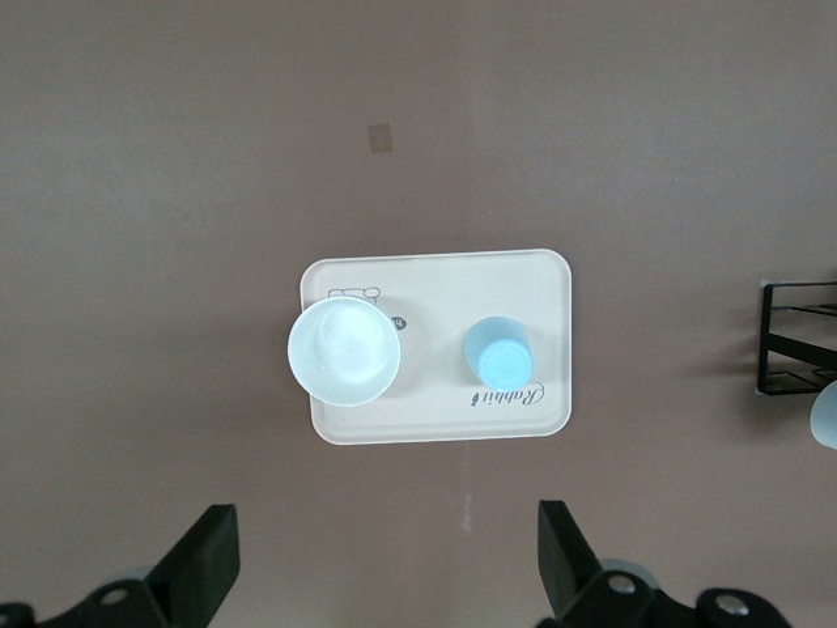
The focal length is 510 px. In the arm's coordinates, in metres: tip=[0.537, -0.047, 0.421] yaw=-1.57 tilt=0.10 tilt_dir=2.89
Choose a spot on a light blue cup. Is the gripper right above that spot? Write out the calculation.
Light blue cup: at (498, 355)
Where the gripper would land: (422, 305)
Error right in the image ≈ 0.077 m
Error up in the image ≈ -0.038 m
Image right, in the arm's axes = (cos(yaw), sin(yaw)) = (cos(-1.57), sin(-1.57)) = (0.001, -1.000)
Image up, in the arm's axes = (-sin(yaw), cos(yaw)) = (1.000, 0.001)
Move = error right * image right + error up * image up = 0.077 * (0.001, -1.000) + (-0.038) * (1.000, 0.001) = (-0.038, -0.077) m
Goal = tip + move = (0.537, -0.047) + (-0.038, -0.077) = (0.499, -0.124) m
Distance to move = sqrt((-0.038)^2 + (-0.077)^2) = 0.086 m
Lined up (within 0.02 m)? 0.086 >= 0.02, so no
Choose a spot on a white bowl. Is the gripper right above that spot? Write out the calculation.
White bowl: at (341, 352)
Where the gripper would land: (422, 305)
Error right in the image ≈ -0.093 m
Error up in the image ≈ -0.050 m
Image right, in the arm's axes = (cos(yaw), sin(yaw)) = (cos(-1.57), sin(-1.57)) = (0.001, -1.000)
Image up, in the arm's axes = (-sin(yaw), cos(yaw)) = (1.000, 0.001)
Move = error right * image right + error up * image up = -0.093 * (0.001, -1.000) + (-0.050) * (1.000, 0.001) = (-0.050, 0.093) m
Goal = tip + move = (0.537, -0.047) + (-0.050, 0.093) = (0.487, 0.046) m
Distance to move = sqrt((-0.050)^2 + 0.093^2) = 0.106 m
Lined up (within 0.02 m)? 0.106 >= 0.02, so no
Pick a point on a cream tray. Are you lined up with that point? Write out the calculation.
Cream tray: at (523, 270)
Where the gripper would land: (422, 305)
Error right in the image ≈ 0.115 m
Error up in the image ≈ 0.038 m
Image right, in the arm's axes = (cos(yaw), sin(yaw)) = (cos(-1.57), sin(-1.57)) = (0.001, -1.000)
Image up, in the arm's axes = (-sin(yaw), cos(yaw)) = (1.000, 0.001)
Move = error right * image right + error up * image up = 0.115 * (0.001, -1.000) + 0.038 * (1.000, 0.001) = (0.038, -0.115) m
Goal = tip + move = (0.537, -0.047) + (0.038, -0.115) = (0.575, -0.162) m
Distance to move = sqrt(0.038^2 + (-0.115)^2) = 0.121 m
Lined up (within 0.02 m)? 0.121 >= 0.02, so no
